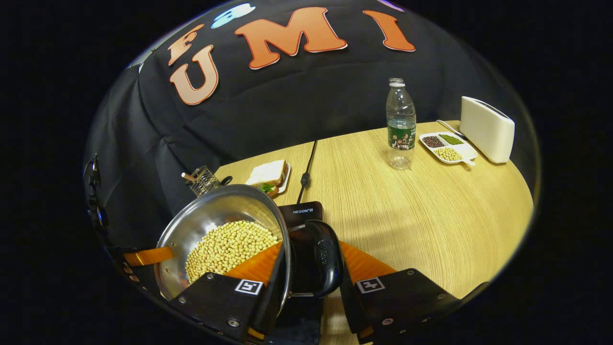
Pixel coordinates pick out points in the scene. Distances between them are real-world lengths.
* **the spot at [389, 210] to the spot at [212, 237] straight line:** 14 inches
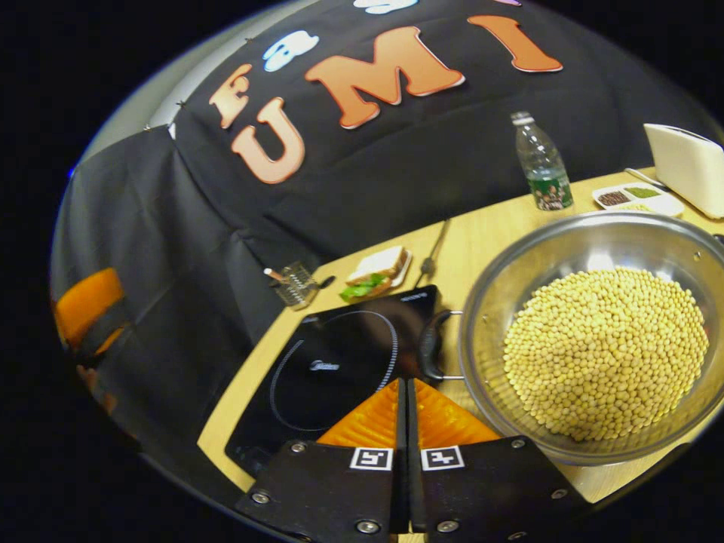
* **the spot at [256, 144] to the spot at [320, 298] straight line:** 24 inches
